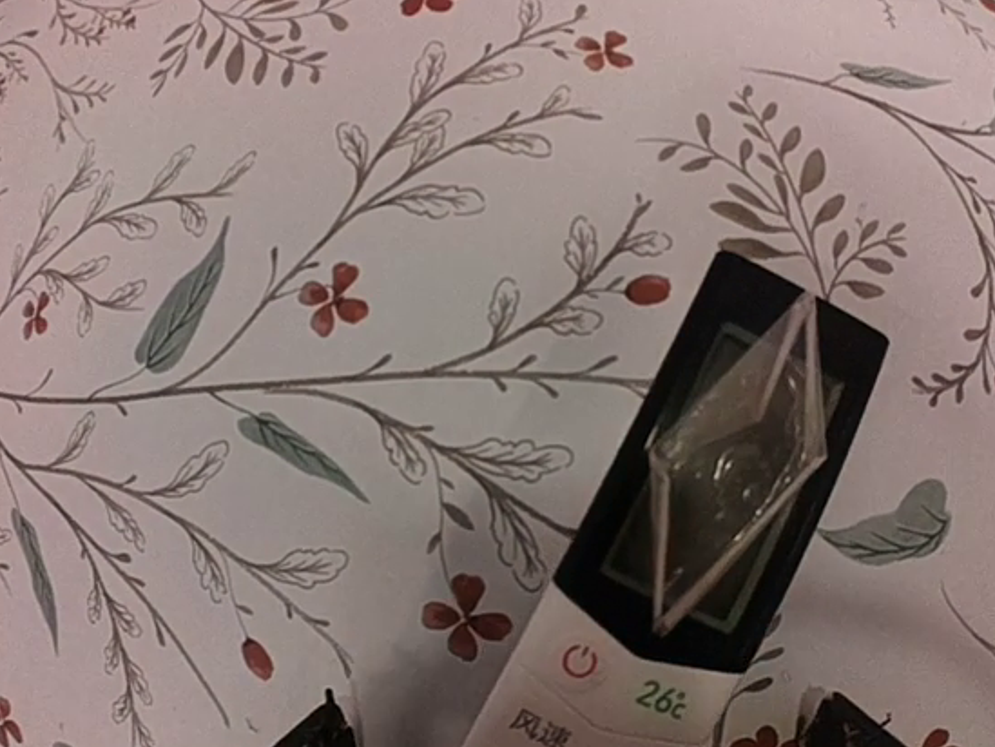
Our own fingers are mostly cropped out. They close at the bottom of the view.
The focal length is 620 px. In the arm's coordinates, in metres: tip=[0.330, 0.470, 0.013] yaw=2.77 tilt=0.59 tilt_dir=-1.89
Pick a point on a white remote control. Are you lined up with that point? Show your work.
White remote control: pixel (602, 706)
Spot straight below the gripper: (580, 736)
Offset right in the picture: about 0.004 m
Offset up in the picture: about 0.010 m
Picture right, in the arm's axes = (cos(yaw), sin(yaw)) = (cos(2.77), sin(2.77)) = (-0.932, 0.363)
Picture up, in the arm's axes = (-sin(yaw), cos(yaw)) = (-0.363, -0.932)
Move = offset right * picture right + offset up * picture up = 0.004 * (-0.932, 0.363) + 0.010 * (-0.363, -0.932) = (-0.007, -0.008) m
Goal = tip + move = (0.330, 0.470) + (-0.007, -0.008) = (0.323, 0.462) m
Length of the move = sqrt((-0.007)^2 + (-0.008)^2) = 0.011 m
Lined up (within 0.02 m)? 0.011 < 0.02, so yes
